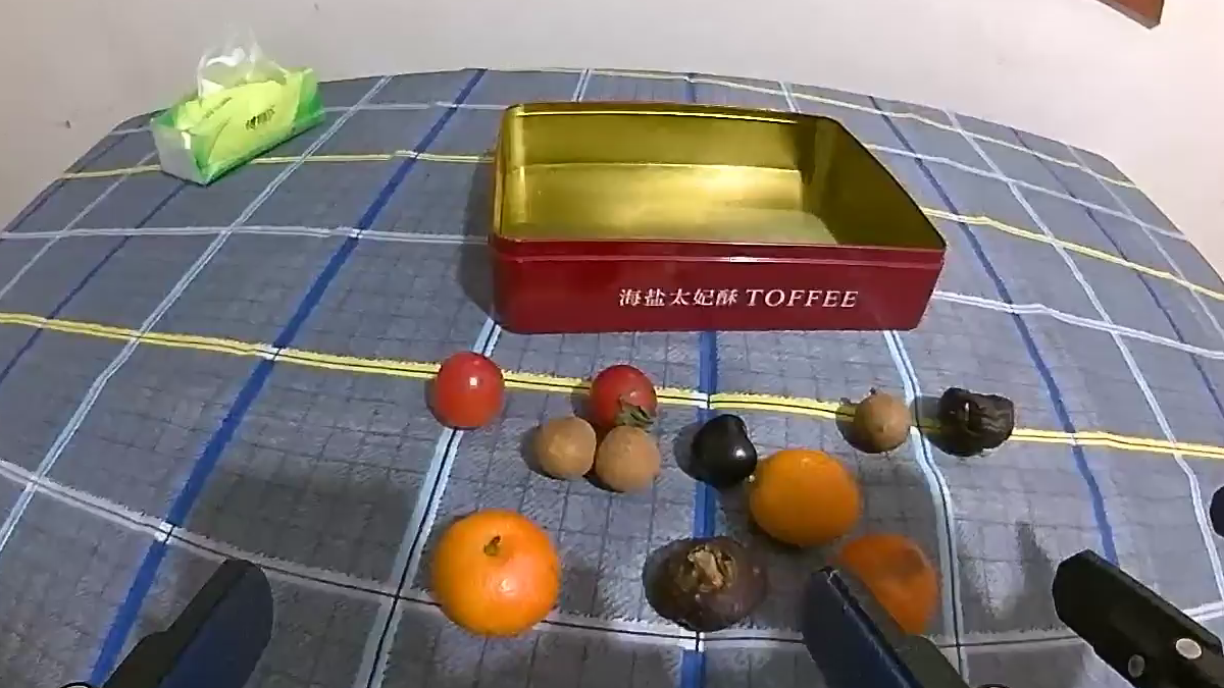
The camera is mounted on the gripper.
Input: From the camera's view, which side of the black fruit at (722, 448) faces away from the green tissue pack, right or left, so a sideways reach there won't hit the green tissue pack?
Output: right
Input: Would it be wrong to call the green tissue pack the smaller one compared with the black fruit at (722, 448)?
Output: yes
Input: To get the green tissue pack sharp after focusing on the black fruit at (722, 448), would the focus have to move farther out?
Output: yes
Input: After setting the jaws for the green tissue pack and then reaching for the black fruit at (722, 448), is the jaw gap too wide or too narrow?
Output: too wide
Input: If a tape measure were stretched from the black fruit at (722, 448) to the green tissue pack, which way would it unroll in the image, right or left?
Output: left
Input: Would a depth camera at this viewpoint give the green tissue pack a lesser depth reading than the black fruit at (722, 448)?
Output: no
